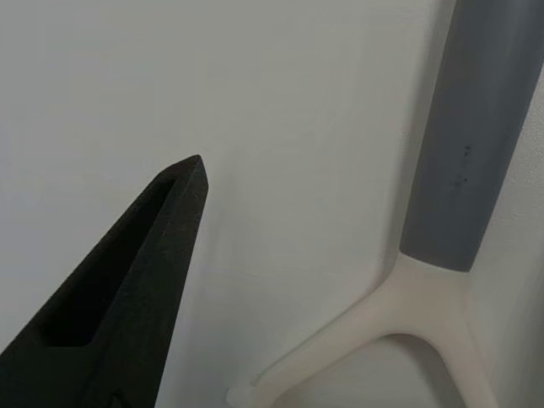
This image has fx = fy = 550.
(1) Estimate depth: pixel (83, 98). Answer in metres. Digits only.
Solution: 0.163
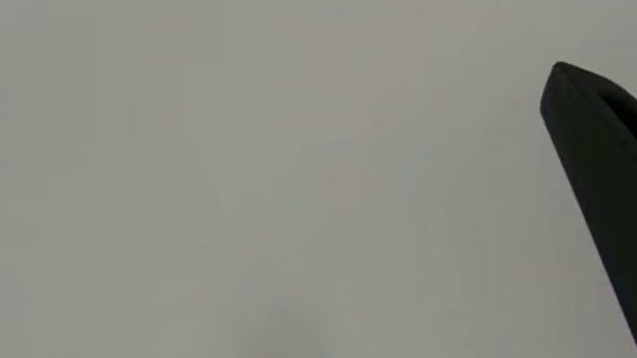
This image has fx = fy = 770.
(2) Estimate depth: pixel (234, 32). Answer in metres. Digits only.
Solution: 0.315
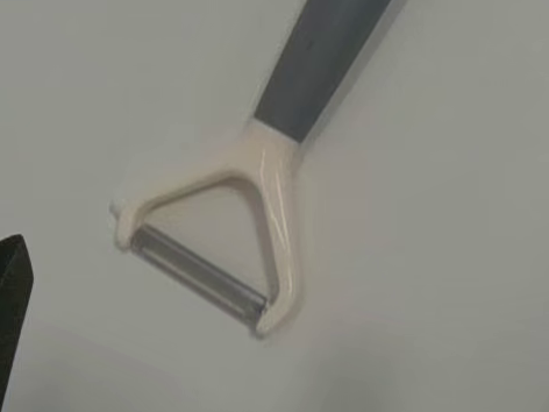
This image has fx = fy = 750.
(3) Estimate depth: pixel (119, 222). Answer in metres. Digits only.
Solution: 0.262
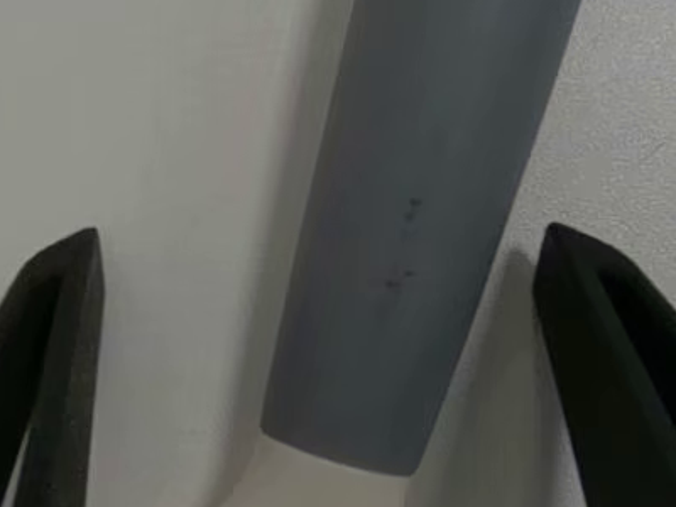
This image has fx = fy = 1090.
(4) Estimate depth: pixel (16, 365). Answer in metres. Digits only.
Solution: 0.111
